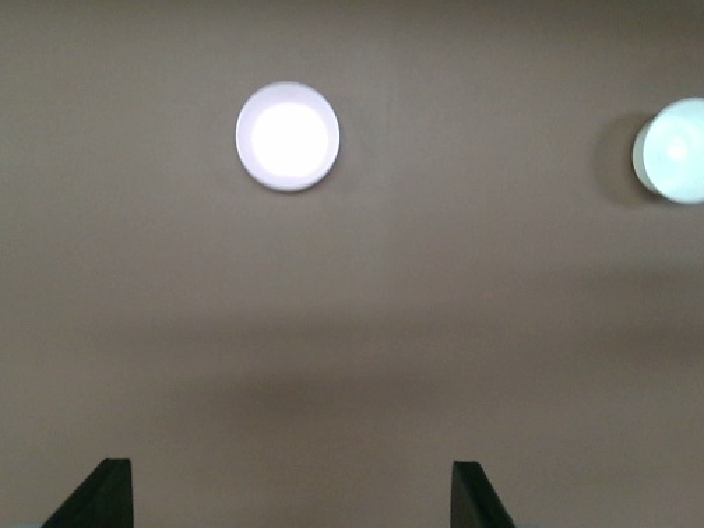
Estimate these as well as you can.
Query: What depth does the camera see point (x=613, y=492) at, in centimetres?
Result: around 68.2 cm
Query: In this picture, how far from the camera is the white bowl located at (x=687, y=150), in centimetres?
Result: around 64.8 cm
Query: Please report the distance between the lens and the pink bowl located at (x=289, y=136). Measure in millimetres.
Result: around 605 mm
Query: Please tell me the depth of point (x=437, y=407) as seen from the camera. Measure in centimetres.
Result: around 65.1 cm
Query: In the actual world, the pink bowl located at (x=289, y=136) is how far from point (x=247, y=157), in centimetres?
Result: around 5.2 cm
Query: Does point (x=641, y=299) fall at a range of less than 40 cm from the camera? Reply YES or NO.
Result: NO
